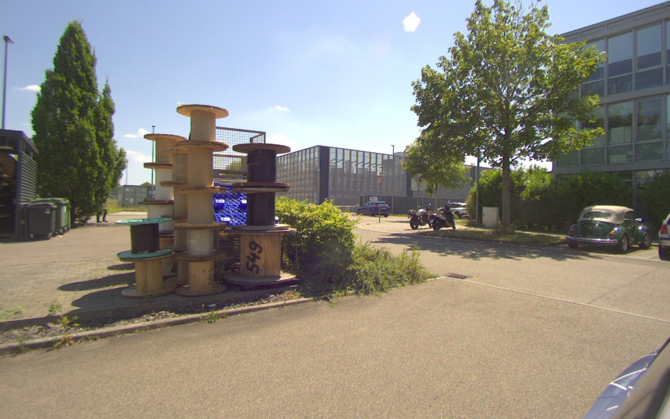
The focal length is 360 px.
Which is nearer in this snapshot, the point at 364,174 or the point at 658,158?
the point at 658,158

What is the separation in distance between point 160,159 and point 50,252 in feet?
16.7

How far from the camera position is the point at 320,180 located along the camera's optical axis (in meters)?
50.7

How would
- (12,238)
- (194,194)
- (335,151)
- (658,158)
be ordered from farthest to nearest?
1. (335,151)
2. (658,158)
3. (12,238)
4. (194,194)

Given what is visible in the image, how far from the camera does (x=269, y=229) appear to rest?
19.2 ft

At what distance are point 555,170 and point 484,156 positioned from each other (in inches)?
307

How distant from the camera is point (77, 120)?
1625 centimetres

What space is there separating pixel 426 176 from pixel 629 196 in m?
11.8

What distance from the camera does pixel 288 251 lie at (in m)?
7.58

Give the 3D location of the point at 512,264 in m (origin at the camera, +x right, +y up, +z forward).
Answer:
(4.38, -1.30, 9.12)

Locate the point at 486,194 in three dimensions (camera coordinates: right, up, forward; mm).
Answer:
(8575, 835, 20733)

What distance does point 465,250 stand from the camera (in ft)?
37.1

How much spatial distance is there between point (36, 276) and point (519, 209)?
20.3 meters

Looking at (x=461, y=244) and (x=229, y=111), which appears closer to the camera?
(x=229, y=111)

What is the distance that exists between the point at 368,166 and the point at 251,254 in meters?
50.4

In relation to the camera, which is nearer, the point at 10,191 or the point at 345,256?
the point at 345,256

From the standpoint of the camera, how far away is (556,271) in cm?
826

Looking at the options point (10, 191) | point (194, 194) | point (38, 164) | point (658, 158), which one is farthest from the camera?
point (658, 158)

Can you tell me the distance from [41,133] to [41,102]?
135cm

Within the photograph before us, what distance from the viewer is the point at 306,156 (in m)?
53.6

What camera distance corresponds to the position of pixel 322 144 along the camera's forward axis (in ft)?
167

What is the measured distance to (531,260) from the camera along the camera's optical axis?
380 inches

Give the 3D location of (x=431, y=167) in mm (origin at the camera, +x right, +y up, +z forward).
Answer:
(6772, 2832, 25713)
